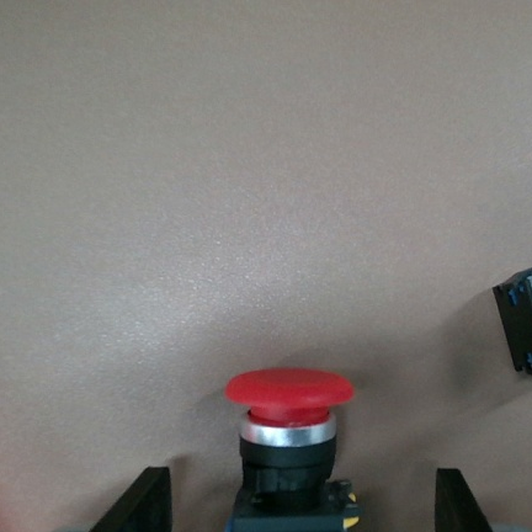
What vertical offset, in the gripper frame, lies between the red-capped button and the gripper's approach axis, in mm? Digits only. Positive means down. -36
